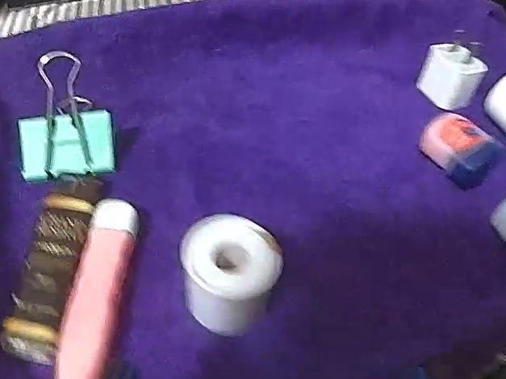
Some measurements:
Considering only the image's vertical axis, the way the purple towel at [286, 112] lies from the white tape roll at [232, 261] is up.
the purple towel at [286, 112] is the destination; in depth from the camera, the white tape roll at [232, 261] goes farther
